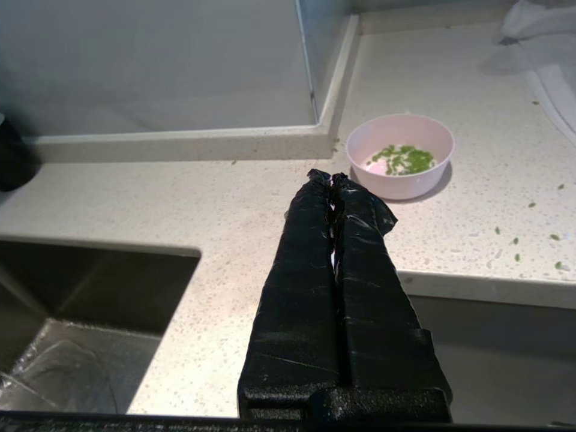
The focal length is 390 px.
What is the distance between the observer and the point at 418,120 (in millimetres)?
467

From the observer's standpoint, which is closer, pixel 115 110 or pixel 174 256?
pixel 174 256

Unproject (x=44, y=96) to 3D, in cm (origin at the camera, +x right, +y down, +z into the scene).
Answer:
(-35.3, -17.3, 56.9)

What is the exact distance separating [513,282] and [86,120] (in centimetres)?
59.0

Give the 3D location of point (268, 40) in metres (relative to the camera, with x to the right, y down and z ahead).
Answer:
(-0.021, -0.194, 0.436)

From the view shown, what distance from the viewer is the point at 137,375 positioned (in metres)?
0.582

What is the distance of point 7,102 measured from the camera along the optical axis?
0.593 metres

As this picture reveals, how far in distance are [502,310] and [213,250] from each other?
307 millimetres

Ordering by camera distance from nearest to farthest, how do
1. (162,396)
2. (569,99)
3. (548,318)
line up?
(162,396) → (548,318) → (569,99)

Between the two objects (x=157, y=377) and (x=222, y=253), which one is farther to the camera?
(x=222, y=253)

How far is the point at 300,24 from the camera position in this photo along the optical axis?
0.420 metres

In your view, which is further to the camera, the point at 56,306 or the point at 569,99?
the point at 56,306

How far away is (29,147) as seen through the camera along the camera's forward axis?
0.631 m

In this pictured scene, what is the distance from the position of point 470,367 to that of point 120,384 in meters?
0.486

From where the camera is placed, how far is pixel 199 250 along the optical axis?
1.459 feet

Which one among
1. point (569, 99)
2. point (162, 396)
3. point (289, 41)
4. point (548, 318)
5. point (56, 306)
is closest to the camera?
point (162, 396)

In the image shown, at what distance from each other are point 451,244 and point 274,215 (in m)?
0.195

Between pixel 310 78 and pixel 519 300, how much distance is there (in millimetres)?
323

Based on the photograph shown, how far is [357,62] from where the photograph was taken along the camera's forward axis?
2.305 ft

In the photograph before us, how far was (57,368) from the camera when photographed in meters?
0.612

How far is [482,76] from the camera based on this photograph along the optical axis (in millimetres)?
591

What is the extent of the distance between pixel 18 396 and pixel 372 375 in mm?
719

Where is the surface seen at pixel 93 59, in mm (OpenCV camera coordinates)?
(-249, -201, 503)
